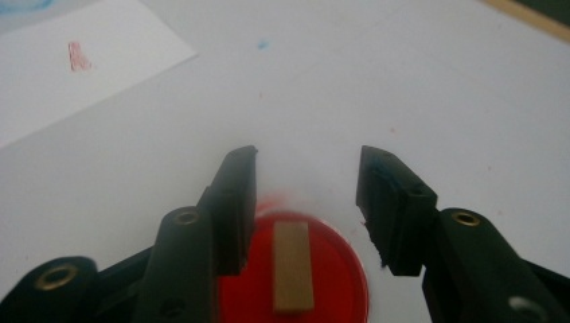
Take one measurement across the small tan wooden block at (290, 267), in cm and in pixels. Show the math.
True size ≈ 1.6 cm
Endpoints: (274, 267), (311, 267)
Size in the image = 311 - 274 = 37 px
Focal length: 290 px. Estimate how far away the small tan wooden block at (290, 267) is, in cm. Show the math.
Distance from the camera = focal length × true size / size in the image = 290 × 1.6 / 37 = 12.5 cm
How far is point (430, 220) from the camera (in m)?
0.073
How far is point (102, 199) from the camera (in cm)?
16.2
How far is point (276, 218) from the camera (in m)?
0.154
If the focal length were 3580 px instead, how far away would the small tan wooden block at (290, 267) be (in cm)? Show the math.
Distance from the camera = focal length × true size / size in the image = 3580 × 1.6 / 37 = 154.8 cm
